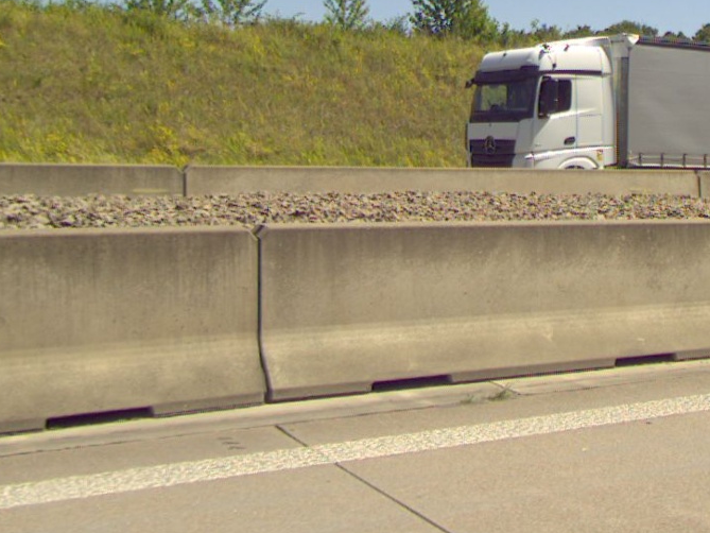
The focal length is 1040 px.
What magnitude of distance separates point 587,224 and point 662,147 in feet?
57.1

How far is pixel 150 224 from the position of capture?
7384 mm

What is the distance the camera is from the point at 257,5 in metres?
39.1

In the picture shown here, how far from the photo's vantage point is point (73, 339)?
6036 mm

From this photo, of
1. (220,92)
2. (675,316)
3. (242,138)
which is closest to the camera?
(675,316)

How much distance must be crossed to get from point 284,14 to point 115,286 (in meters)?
33.8

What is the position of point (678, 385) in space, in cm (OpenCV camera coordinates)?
(216, 76, 695)

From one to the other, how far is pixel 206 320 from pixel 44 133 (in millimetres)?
23855

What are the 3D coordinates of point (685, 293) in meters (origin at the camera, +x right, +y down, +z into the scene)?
(2.60, 0.21, 8.11)

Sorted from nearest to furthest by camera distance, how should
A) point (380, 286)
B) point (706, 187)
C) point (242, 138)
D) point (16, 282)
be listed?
point (16, 282) < point (380, 286) < point (706, 187) < point (242, 138)

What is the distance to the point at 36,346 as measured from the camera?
5.94 metres

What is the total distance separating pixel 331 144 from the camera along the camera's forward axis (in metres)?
32.7

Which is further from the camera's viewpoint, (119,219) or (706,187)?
(706,187)

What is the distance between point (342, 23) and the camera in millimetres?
43239

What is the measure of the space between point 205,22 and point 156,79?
4.16 meters

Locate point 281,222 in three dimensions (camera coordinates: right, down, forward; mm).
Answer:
(-448, -270, 6573)

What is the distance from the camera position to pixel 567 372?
7342 mm

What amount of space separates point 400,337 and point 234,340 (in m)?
1.13

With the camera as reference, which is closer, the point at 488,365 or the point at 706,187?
the point at 488,365

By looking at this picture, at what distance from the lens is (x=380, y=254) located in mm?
6864

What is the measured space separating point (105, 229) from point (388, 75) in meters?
31.9

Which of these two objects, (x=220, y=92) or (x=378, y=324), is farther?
(x=220, y=92)

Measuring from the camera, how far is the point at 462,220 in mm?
7171
